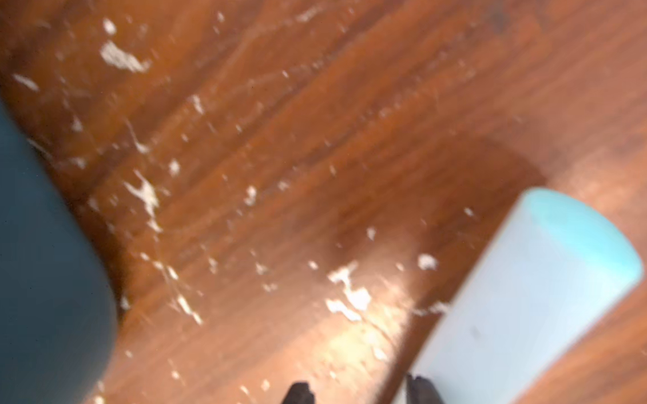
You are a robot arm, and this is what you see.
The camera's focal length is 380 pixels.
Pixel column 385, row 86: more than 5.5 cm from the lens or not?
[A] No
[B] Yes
[B] Yes

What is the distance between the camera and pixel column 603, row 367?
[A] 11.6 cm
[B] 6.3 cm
[A] 11.6 cm

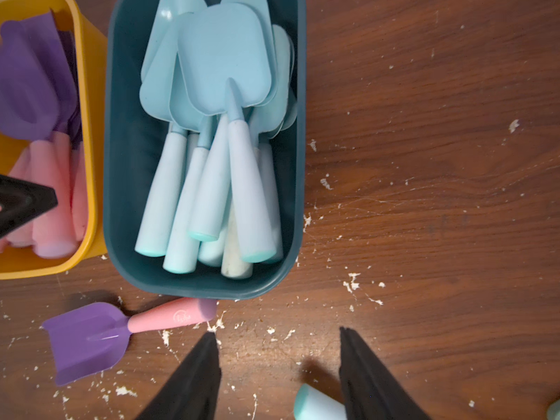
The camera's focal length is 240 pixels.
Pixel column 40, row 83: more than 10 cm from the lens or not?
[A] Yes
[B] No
[A] Yes

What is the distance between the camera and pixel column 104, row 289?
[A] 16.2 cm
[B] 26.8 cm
[B] 26.8 cm

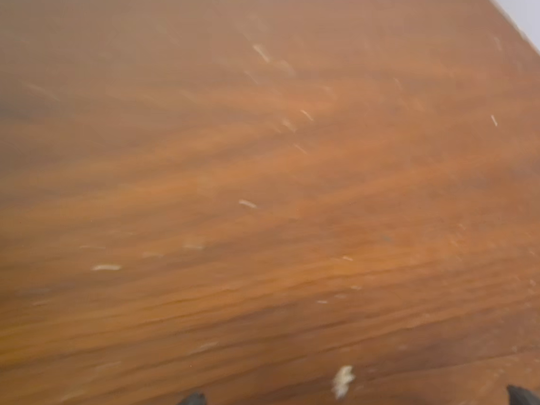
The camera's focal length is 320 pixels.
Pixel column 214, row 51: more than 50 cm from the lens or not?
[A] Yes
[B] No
[B] No

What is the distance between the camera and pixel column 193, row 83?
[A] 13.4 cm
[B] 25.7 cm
[B] 25.7 cm

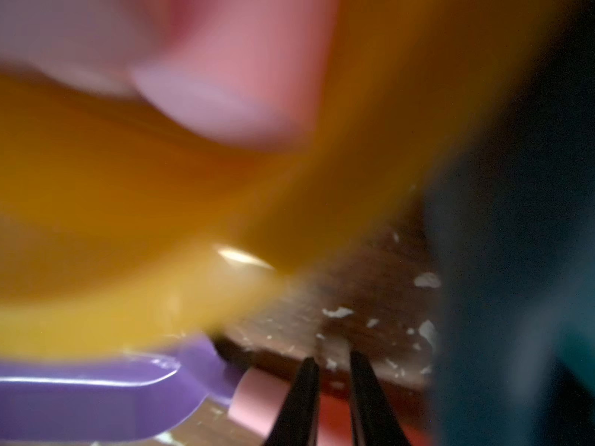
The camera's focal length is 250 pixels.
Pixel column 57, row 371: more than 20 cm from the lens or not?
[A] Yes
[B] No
[B] No

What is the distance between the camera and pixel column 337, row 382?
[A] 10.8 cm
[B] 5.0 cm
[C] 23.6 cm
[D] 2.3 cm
[A] 10.8 cm

